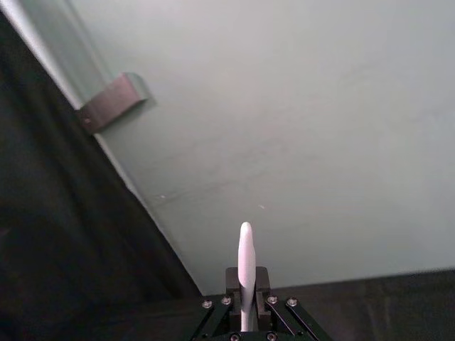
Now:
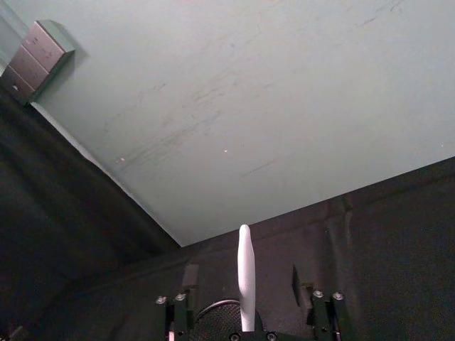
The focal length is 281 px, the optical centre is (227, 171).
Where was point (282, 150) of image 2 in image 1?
[316, 216]
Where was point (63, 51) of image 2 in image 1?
[137, 98]
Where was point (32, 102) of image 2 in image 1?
[96, 134]
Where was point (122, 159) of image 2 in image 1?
[162, 196]
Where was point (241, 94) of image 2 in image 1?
[286, 160]
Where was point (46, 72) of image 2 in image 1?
[117, 113]
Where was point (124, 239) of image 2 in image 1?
[147, 272]
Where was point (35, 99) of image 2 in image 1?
[99, 132]
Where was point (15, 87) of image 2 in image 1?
[87, 120]
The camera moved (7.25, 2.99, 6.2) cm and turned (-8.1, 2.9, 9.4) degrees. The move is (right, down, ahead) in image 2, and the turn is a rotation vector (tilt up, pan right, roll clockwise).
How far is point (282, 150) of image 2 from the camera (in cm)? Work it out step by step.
Match in image 1: (316, 216)
Lens distortion: small
Without the rotation = (316, 216) rotated by (8.1, -2.9, -9.4) degrees = (303, 162)
Parallax in x = 303 - 282 = 21 px
Pixels from centre = 303 - 227 = 76 px
Depth = (focal length * move right - pixels from centre * move ahead) / parallax = (281 * 7.25 - 76 * 6.2) / 21 = (2037.25 - 471.2) / 21 = 1566.05 / 21 = 74.6 cm
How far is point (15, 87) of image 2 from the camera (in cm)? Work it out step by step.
Match in image 1: (87, 120)
Lens distortion: small
Without the rotation = (87, 120) rotated by (8.1, -2.9, -9.4) degrees = (54, 102)
Parallax in x = 54 - 15 = 39 px
Pixels from centre = 54 - 227 = -173 px
Depth = (focal length * move right - pixels from centre * move ahead) / parallax = (281 * 7.25 - (-173) * 6.2) / 39 = (2037.25 - (-1072.6)) / 39 = 3109.85 / 39 = 79.7 cm
